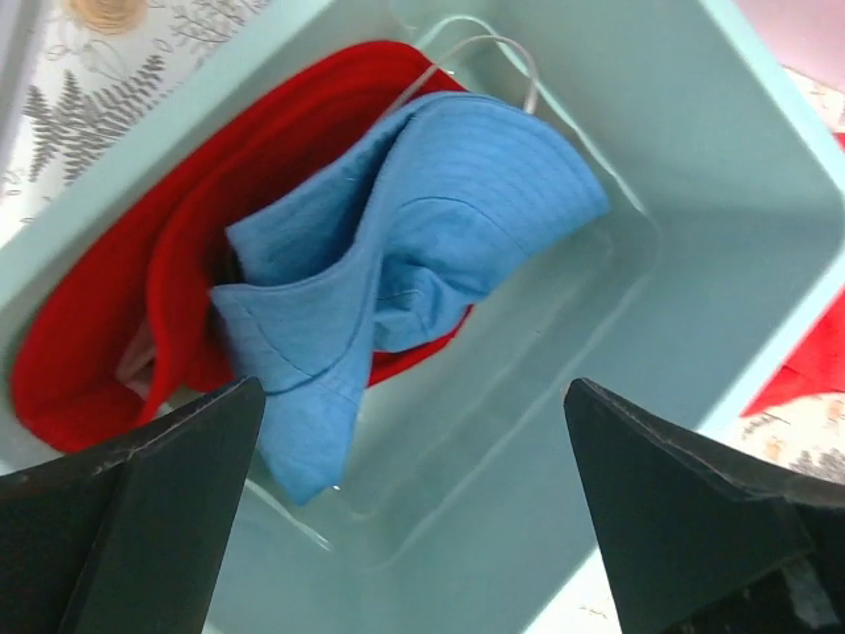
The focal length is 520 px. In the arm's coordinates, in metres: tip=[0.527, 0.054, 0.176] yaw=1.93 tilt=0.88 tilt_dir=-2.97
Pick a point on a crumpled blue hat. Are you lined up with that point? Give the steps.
Crumpled blue hat: pixel (396, 251)
Going straight down, the gripper lands at: (378, 365)
Error right in the picture ≈ 0.010 m
Error up in the picture ≈ 0.050 m
Picture right, in the arm's axes = (cos(yaw), sin(yaw)) = (cos(1.93), sin(1.93)) = (-0.352, 0.936)
Picture up, in the arm's axes = (-sin(yaw), cos(yaw)) = (-0.936, -0.352)
Move = error right × picture right + error up × picture up = 0.010 × (-0.352, 0.936) + 0.050 × (-0.936, -0.352) = (-0.050, -0.008) m
Target = tip + move = (0.527, 0.054) + (-0.050, -0.008) = (0.477, 0.046) m
Distance to move = √((-0.050)² + (-0.008)²) = 0.051 m
Lined up (within 0.02 m)? 0.051 ≥ 0.02, so no
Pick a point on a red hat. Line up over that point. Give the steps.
Red hat: pixel (119, 330)
Going straight down, the gripper lands at: (378, 365)
Error right in the picture ≈ -0.094 m
Error up in the picture ≈ 0.016 m
Picture right, in the arm's axes = (cos(yaw), sin(yaw)) = (cos(1.93), sin(1.93)) = (-0.352, 0.936)
Picture up, in the arm's axes = (-sin(yaw), cos(yaw)) = (-0.936, -0.352)
Move = error right × picture right + error up × picture up = -0.094 × (-0.352, 0.936) + 0.016 × (-0.936, -0.352) = (0.018, -0.094) m
Target = tip + move = (0.527, 0.054) + (0.018, -0.094) = (0.545, -0.040) m
Distance to move = √(0.018² + (-0.094)²) = 0.096 m
Lined up to begin with (within 0.02 m)? 0.096 ≥ 0.02, so no
